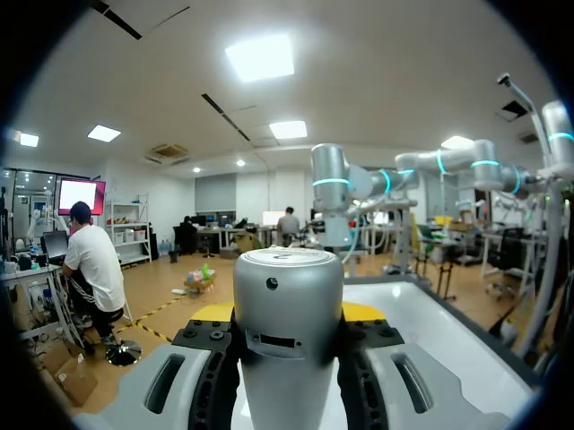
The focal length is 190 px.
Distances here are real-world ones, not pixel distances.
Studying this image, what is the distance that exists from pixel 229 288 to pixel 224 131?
2677 mm

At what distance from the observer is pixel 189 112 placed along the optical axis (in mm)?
2159

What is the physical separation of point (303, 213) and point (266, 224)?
100.4 centimetres

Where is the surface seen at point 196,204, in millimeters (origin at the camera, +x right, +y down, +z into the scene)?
(-2946, -531, 5388)

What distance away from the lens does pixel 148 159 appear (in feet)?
11.390

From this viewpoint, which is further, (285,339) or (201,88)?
(201,88)

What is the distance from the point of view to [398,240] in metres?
2.067

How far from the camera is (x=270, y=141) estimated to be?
3.667 meters

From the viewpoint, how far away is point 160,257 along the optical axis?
420.9cm

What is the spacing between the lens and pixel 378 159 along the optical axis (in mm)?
4459

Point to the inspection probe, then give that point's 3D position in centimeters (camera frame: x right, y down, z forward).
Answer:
[287, 278], at (-0.2, 2.1, 6.9)

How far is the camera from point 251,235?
383.1cm

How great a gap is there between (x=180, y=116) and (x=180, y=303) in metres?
2.653

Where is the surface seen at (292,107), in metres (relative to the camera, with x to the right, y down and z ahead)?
(0.017, -1.677, 2.417)

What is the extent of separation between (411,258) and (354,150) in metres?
2.625

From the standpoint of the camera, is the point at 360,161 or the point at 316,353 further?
the point at 360,161

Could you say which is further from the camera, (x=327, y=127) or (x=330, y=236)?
(x=327, y=127)

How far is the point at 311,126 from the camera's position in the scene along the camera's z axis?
10.071ft
